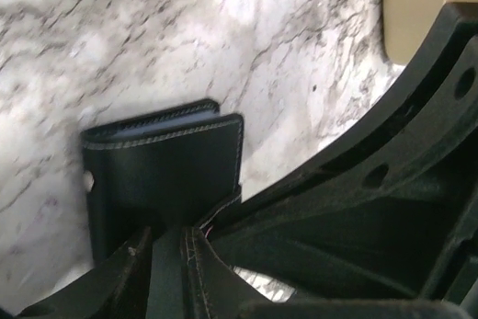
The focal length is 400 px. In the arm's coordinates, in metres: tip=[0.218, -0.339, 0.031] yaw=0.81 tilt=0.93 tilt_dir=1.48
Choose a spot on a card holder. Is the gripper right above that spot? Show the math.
Card holder: at (160, 156)
Going straight down, the gripper lands at: (155, 230)
Gap right in the picture ≈ 0.003 m
Gap up in the picture ≈ 0.029 m
Picture right, in the arm's axes = (cos(yaw), sin(yaw)) = (cos(0.81), sin(0.81)) = (0.689, 0.724)
Picture up, in the arm's axes = (-sin(yaw), cos(yaw)) = (-0.724, 0.689)
Move = gap right * picture right + gap up * picture up = 0.003 * (0.689, 0.724) + 0.029 * (-0.724, 0.689) = (-0.019, 0.022) m
Goal = tip + move = (0.218, -0.339) + (-0.019, 0.022) = (0.199, -0.317) m
Distance to move = sqrt((-0.019)^2 + 0.022^2) = 0.029 m
Lined up (within 0.02 m)? 0.029 >= 0.02, so no
